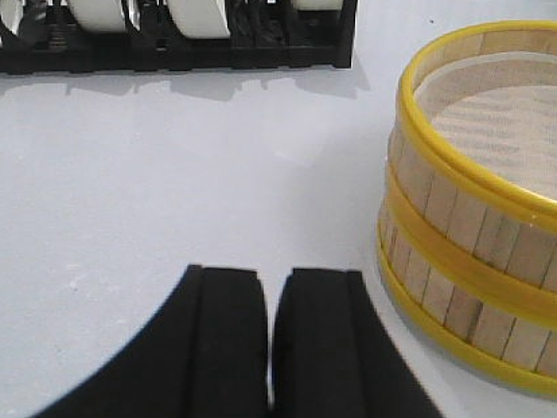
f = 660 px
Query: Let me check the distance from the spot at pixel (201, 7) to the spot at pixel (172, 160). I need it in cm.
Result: 16.0 cm
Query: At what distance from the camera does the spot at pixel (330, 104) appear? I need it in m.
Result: 0.613 m
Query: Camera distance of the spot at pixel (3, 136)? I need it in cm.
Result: 55.6 cm
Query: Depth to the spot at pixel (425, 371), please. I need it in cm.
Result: 39.6 cm
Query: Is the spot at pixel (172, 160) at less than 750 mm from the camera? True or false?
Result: true
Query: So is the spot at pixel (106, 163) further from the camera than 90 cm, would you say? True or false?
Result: false
